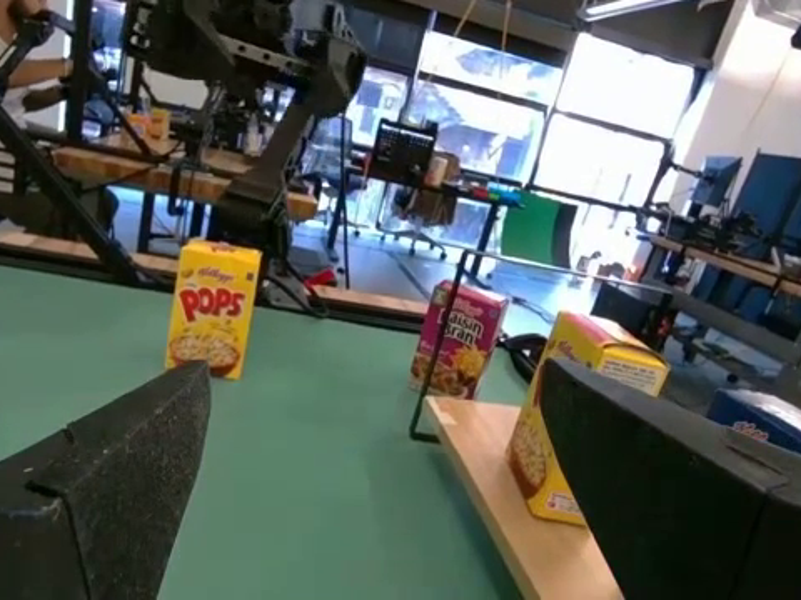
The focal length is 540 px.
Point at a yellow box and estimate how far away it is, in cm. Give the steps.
Position in the image: (216, 265)
Endpoints: (173, 302), (251, 315)
Apparent size = sqrt((251 - 173)^2 + (315 - 302)^2) = 79 px
Actual size: about 7.9 cm
Depth = focal length * actual size / apparent size = 540 * 7.9 / 79 = 54.0 cm
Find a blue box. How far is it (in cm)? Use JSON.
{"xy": [753, 414], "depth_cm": 28.5}
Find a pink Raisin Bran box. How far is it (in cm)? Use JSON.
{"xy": [476, 322], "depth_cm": 59.2}
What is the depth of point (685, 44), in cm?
382.6
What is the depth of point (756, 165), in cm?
357.1
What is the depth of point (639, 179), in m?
4.147
